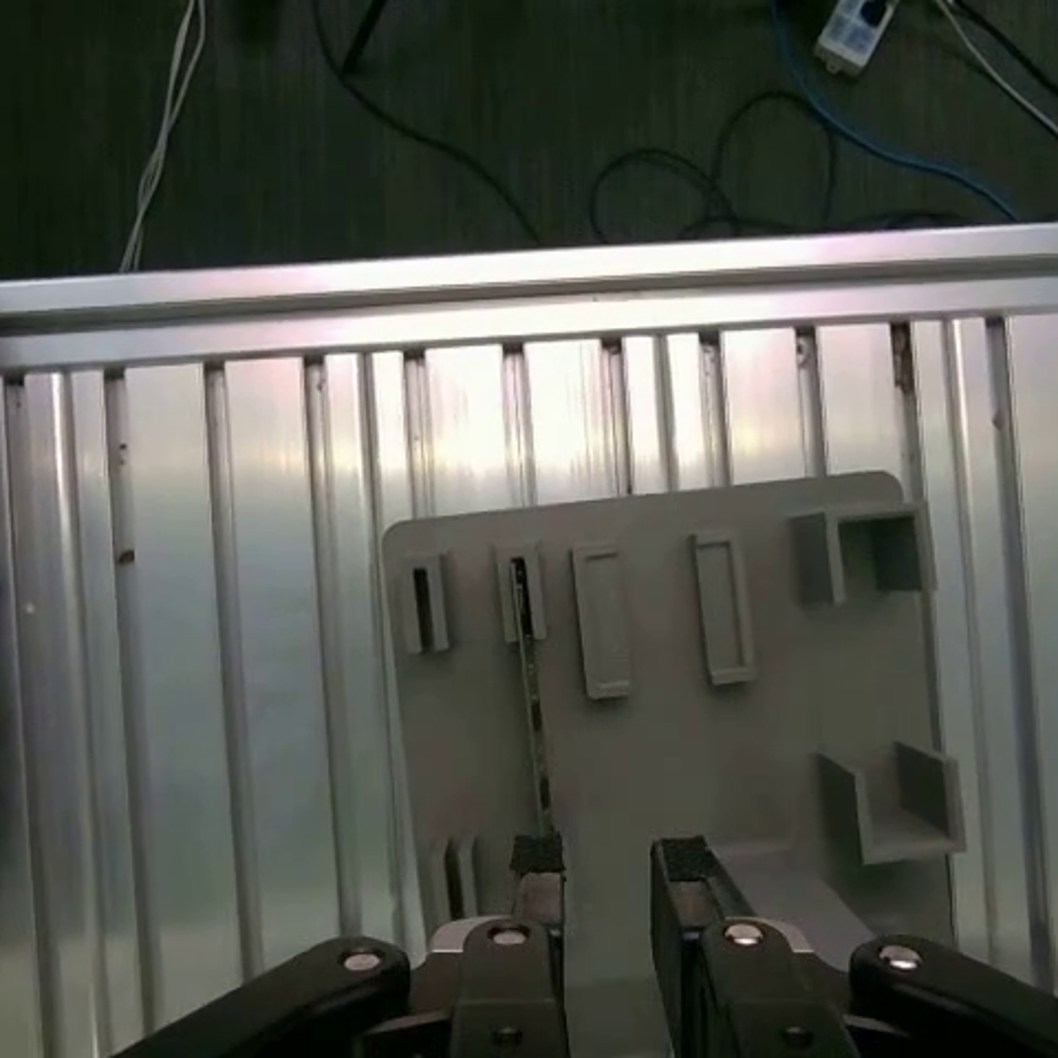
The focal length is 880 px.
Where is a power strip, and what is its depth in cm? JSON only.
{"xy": [838, 38], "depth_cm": 119.2}
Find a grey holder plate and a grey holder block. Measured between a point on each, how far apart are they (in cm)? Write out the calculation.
Grey holder plate: pixel (730, 633), depth ~ 33.5 cm
Grey holder block: pixel (902, 825), depth ~ 32.3 cm
Gap across the image ~ 9.4 cm
Depth gap = 33.5 - 32.3 = 1.2 cm
Distance = sqrt(gap across the image**2 + depth gap**2) = sqrt(9.4**2 + 1.2**2) = 9.5 cm
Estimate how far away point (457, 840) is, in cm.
33.4
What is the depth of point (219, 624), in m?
0.345
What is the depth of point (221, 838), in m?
0.341
